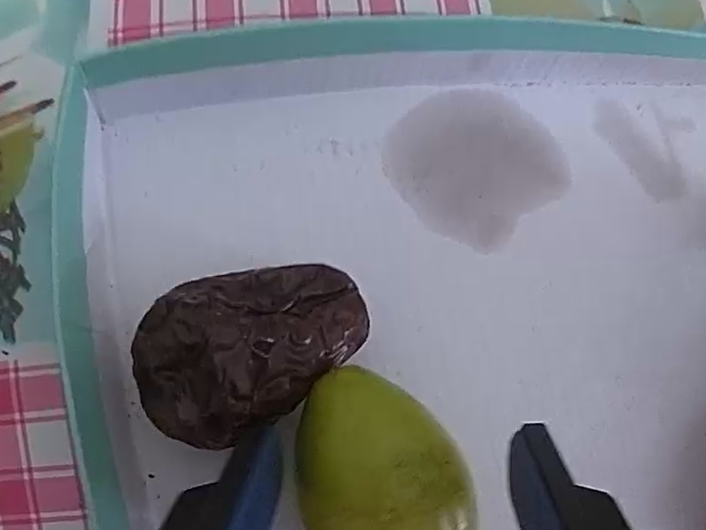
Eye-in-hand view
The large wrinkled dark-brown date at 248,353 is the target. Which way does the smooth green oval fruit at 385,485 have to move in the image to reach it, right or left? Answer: left
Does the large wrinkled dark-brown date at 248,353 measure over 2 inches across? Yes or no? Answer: No
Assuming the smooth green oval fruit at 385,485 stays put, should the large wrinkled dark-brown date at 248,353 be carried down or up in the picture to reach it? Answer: down
